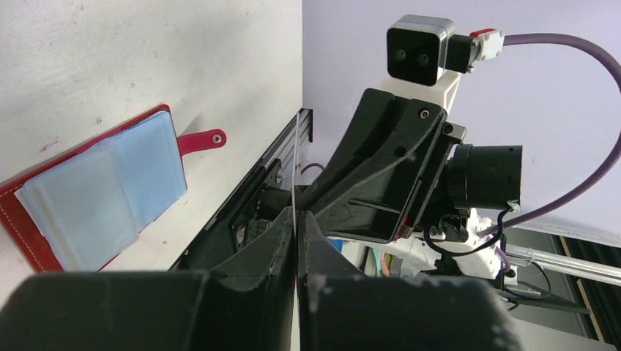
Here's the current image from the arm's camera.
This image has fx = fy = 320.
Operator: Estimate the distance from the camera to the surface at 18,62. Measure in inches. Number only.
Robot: 7
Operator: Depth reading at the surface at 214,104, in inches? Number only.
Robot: 15
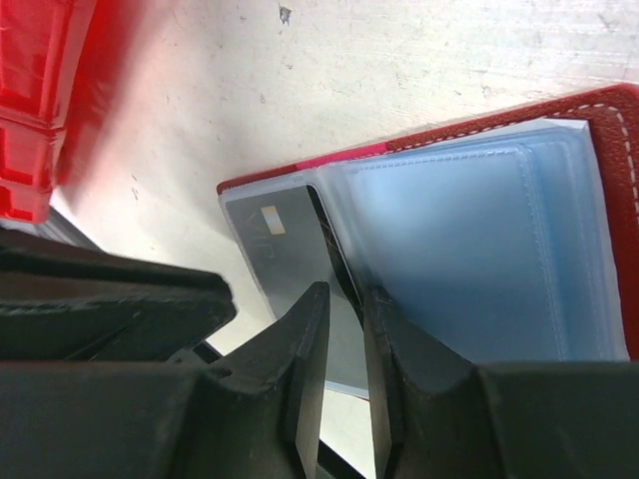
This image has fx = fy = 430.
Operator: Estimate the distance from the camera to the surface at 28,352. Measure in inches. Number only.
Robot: 6
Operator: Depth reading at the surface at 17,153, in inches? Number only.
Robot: 11
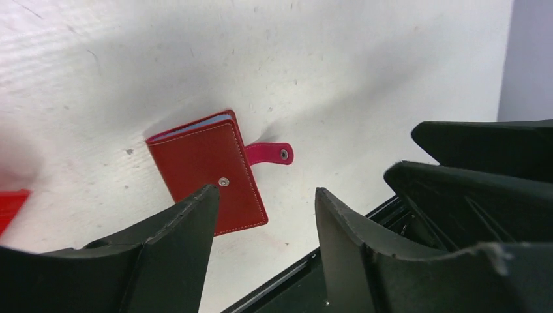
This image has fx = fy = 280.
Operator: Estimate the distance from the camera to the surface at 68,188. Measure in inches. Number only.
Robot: 8
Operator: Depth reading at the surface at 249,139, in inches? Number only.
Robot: 11
